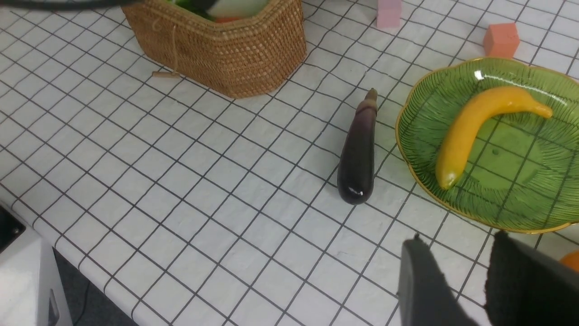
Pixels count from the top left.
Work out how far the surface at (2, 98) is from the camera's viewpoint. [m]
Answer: 0.672 m
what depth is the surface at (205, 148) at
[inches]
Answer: 22.5 in
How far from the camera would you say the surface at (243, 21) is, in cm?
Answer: 51.0 cm
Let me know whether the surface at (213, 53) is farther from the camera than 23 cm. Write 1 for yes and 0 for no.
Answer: 1
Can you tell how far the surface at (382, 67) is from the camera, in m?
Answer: 0.618 m
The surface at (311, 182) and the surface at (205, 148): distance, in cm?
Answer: 16.1 cm
